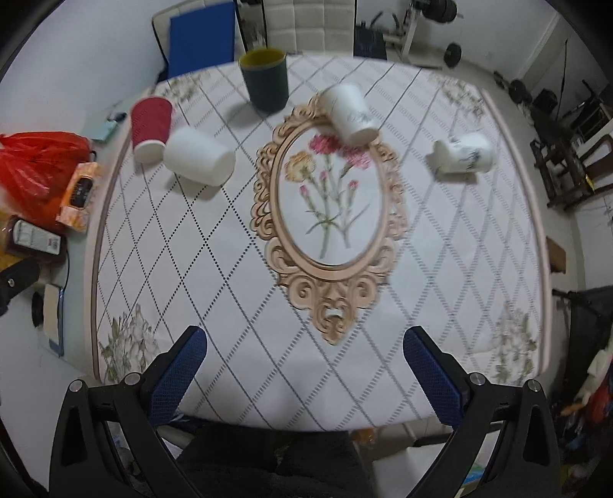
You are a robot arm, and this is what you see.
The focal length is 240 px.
Distance of the dark cup at pixel (266, 78) from the lens?
=> 280 mm
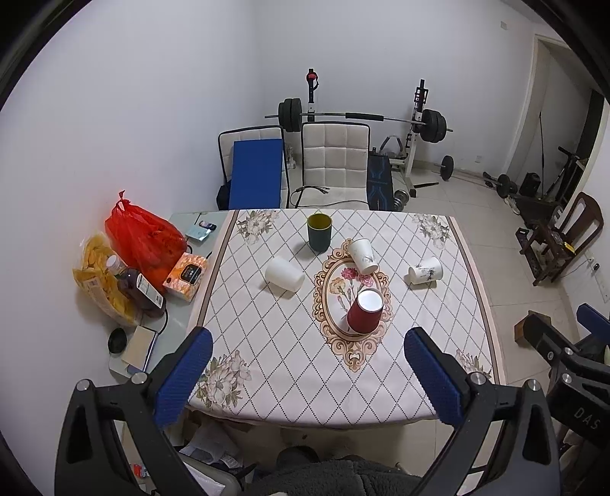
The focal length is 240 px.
Distance of the table at pixel (267, 343) from the lens?
=> 568 mm
